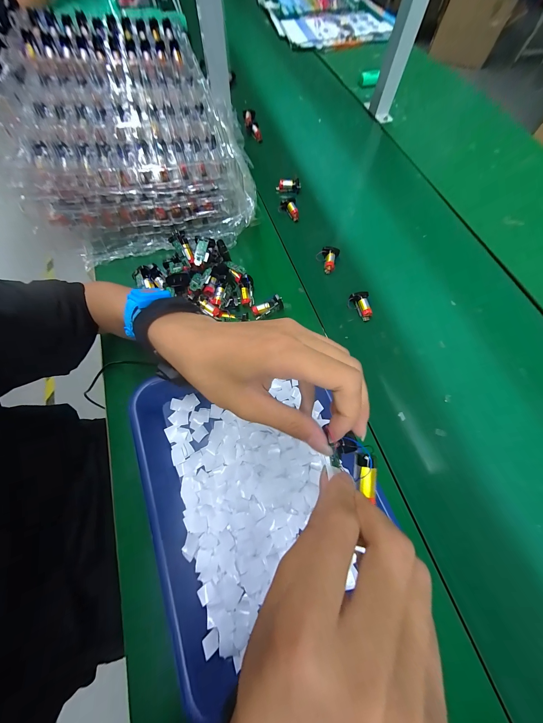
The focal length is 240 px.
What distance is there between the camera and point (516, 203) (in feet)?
2.009

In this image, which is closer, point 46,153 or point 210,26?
point 46,153

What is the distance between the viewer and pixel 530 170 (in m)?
0.590

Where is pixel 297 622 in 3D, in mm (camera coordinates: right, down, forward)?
(10, 97, 90)

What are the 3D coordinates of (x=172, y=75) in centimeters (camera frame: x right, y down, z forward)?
(-18.9, -55.0, 46.8)

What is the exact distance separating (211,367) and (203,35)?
82.9cm

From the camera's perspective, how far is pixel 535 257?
619mm

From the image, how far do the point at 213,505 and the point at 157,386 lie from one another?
16.4 cm

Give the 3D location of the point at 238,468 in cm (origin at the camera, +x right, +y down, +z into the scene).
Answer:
(-4.1, 13.4, 30.4)

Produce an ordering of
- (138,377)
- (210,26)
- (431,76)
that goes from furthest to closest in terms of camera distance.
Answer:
(431,76) > (210,26) > (138,377)

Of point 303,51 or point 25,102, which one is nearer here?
point 25,102

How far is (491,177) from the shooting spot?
631 millimetres

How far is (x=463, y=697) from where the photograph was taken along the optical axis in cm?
24.6

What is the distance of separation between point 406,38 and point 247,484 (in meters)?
0.978

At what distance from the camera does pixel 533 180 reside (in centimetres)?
58.8

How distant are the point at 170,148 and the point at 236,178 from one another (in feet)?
0.376

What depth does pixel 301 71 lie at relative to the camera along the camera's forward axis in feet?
2.727

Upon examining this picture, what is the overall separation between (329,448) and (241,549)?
0.662 feet

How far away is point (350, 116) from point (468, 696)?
1.207 m

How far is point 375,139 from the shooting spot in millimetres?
720

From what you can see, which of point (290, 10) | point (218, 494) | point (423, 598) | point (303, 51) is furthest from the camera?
point (290, 10)

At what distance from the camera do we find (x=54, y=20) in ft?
1.517

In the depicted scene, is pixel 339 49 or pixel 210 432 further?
pixel 339 49
